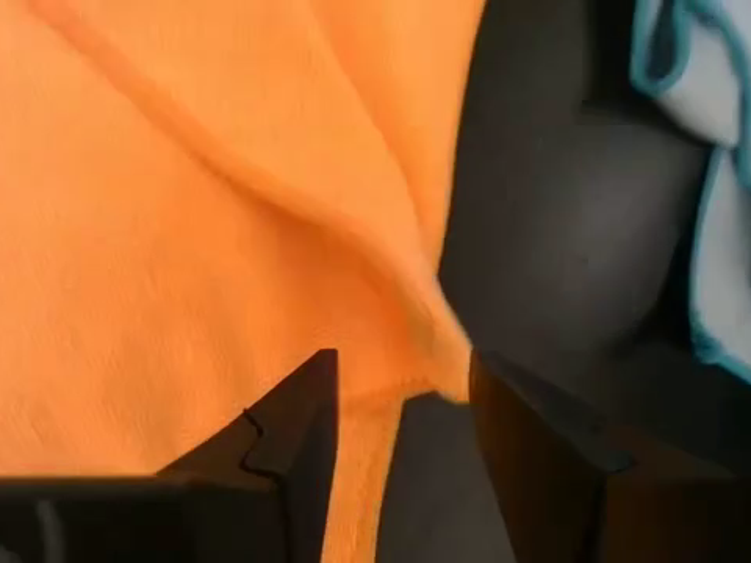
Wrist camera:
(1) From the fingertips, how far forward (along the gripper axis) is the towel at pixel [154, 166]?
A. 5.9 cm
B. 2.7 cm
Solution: B.
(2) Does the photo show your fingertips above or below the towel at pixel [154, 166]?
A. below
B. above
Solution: A.
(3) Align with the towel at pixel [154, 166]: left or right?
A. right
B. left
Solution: B.
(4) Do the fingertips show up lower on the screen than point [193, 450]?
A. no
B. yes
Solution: A.
